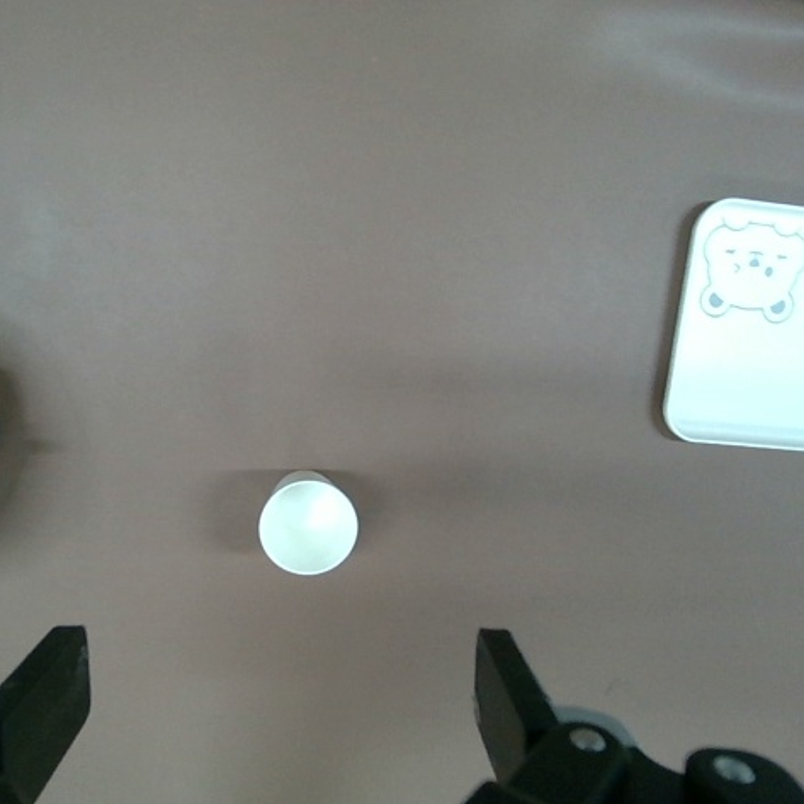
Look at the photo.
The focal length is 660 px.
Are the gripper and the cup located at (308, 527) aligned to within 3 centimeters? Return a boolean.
false
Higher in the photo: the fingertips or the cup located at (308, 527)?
the cup located at (308, 527)
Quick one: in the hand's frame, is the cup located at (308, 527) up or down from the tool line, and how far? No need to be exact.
down by 6 centimeters
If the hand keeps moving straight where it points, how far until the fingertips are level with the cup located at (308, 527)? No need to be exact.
35 centimeters
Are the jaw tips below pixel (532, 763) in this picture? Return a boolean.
false
